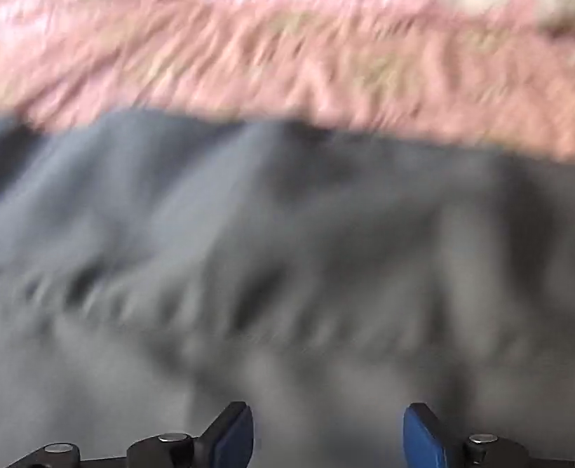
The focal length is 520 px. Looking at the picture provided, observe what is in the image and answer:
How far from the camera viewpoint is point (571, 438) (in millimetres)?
154

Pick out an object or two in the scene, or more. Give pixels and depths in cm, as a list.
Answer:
- trousers (247, 262): 22.1 cm
- sheet (458, 51): 38.2 cm

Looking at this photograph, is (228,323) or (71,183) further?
(71,183)

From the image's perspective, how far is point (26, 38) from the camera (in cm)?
45.2

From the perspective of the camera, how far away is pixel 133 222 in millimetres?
244

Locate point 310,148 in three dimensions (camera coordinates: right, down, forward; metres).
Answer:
(0.012, -0.047, 0.282)

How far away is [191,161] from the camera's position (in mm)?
279

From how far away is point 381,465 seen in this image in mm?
153

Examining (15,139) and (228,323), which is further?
(15,139)

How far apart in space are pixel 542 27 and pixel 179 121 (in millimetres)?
347

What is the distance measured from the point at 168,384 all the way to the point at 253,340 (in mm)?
36

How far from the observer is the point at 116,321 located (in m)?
0.201

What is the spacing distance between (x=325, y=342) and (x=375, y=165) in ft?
0.375

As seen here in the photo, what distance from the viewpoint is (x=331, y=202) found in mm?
248

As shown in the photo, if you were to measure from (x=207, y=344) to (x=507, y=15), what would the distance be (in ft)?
1.356

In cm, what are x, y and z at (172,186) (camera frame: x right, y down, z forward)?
(-5.9, -2.5, 26.3)

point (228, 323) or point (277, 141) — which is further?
point (277, 141)

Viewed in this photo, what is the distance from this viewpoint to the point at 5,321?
0.203 metres
